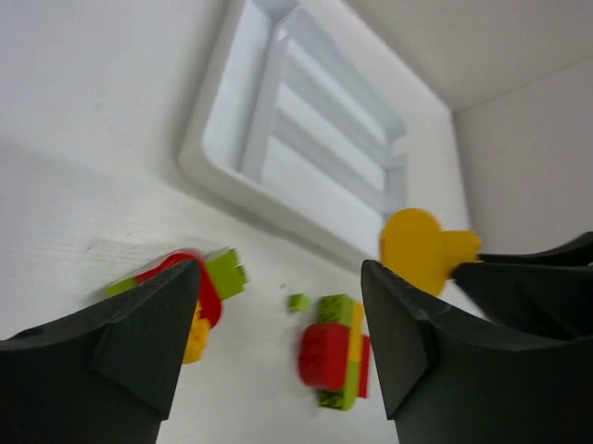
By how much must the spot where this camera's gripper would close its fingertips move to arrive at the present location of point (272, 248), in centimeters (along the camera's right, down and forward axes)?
(-2.0, 0.5, 21.7)

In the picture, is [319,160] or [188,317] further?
[319,160]

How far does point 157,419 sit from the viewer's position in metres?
0.11

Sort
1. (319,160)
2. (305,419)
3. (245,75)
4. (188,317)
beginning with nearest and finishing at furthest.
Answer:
(188,317) < (305,419) < (245,75) < (319,160)

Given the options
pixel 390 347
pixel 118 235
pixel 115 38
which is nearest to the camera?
pixel 390 347

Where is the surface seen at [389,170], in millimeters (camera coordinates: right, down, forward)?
(142, -88, 563)

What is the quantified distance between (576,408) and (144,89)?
13.10 inches

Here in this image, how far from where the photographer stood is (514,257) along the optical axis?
0.26 meters

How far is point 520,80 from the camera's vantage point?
0.80m

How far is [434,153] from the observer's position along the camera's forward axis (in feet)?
2.45

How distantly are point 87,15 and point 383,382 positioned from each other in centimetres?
33.0

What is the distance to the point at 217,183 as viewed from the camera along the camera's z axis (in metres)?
0.30

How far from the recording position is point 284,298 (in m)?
0.36

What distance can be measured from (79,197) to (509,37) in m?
0.80

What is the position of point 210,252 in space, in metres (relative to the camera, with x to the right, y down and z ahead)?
(-0.075, 0.022, 0.313)

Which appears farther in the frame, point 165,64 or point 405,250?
point 165,64

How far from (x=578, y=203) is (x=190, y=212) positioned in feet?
2.46

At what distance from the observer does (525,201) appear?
2.524 ft

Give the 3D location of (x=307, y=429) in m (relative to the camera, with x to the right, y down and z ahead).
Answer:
(0.008, 0.196, 0.348)

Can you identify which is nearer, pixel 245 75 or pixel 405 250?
pixel 405 250

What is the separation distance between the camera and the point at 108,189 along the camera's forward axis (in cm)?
26.3

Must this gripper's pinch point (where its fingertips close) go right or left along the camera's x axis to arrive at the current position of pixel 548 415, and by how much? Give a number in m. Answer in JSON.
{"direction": "right", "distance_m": 0.039}

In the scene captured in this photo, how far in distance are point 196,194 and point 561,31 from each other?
0.77m

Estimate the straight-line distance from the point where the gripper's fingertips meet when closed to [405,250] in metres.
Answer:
0.11

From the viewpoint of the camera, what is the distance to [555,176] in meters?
0.74

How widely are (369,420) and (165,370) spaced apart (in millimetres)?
375

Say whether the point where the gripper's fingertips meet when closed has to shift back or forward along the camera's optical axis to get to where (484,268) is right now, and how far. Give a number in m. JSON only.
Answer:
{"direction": "forward", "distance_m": 0.072}
